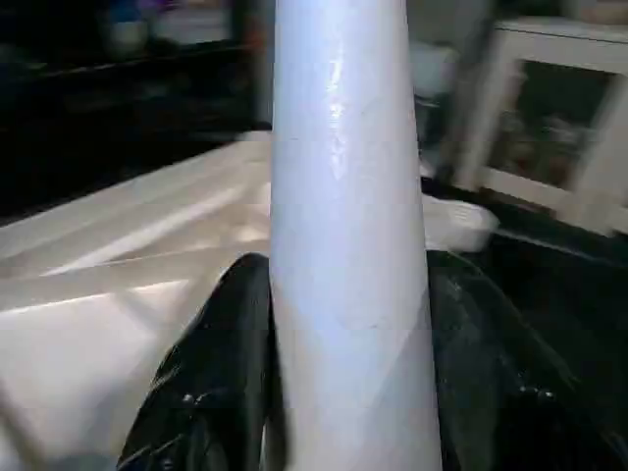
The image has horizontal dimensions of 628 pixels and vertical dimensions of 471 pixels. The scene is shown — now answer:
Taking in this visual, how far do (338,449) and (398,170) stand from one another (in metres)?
0.062

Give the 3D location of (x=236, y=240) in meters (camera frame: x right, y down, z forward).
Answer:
(-0.073, 0.004, 0.375)

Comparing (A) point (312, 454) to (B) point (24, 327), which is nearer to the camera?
(A) point (312, 454)

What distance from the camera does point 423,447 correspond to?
0.080 m

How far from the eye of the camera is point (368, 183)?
88 millimetres

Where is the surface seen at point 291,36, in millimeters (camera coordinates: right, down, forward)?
(-6, -52, 102)

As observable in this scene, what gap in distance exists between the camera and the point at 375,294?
8.4cm

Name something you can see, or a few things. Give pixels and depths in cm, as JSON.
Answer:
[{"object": "table leg", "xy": [342, 195], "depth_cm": 8.7}]

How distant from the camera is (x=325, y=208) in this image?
8.7cm

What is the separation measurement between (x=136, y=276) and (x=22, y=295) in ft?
0.276

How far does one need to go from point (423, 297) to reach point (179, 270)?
0.279 metres

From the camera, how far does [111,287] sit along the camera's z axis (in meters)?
0.315

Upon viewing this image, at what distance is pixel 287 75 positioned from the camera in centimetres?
10.0

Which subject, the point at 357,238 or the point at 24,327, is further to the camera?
the point at 24,327

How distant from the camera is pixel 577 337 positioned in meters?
0.320

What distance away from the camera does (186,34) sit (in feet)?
4.215

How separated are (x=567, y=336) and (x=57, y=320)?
0.401 meters
